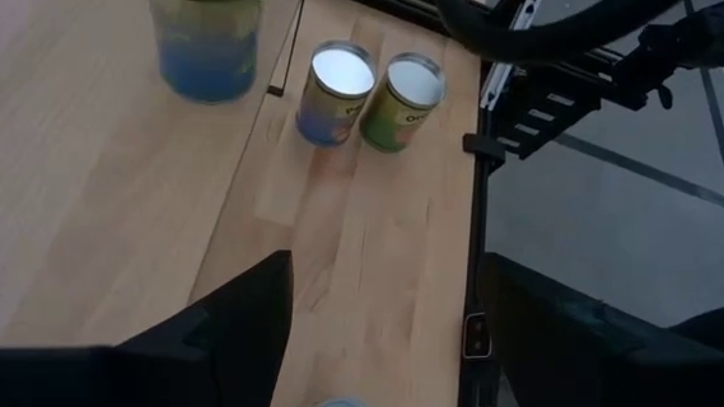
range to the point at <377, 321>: 41.7 centimetres
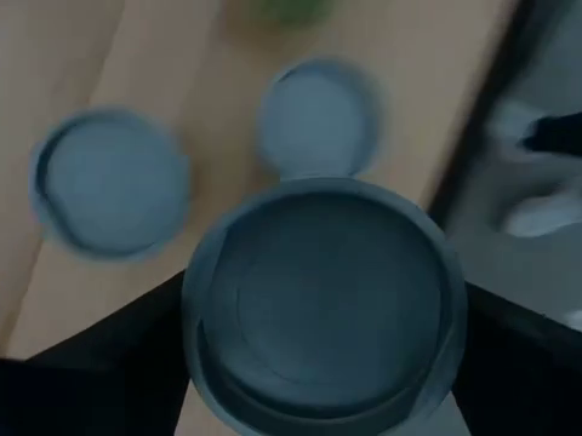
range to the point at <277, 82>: 19.2 centimetres
